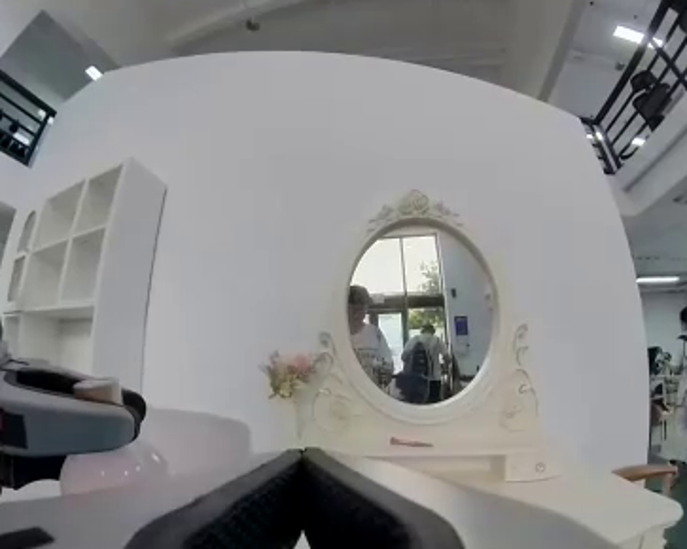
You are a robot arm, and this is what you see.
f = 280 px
In camera coordinates, the spot at pixel (549, 358) has a depth of 752 millimetres.
In camera coordinates, the spot at pixel (226, 379) has a depth of 888 millimetres.
In camera coordinates, the spot at pixel (337, 434) has a depth of 767 millimetres.
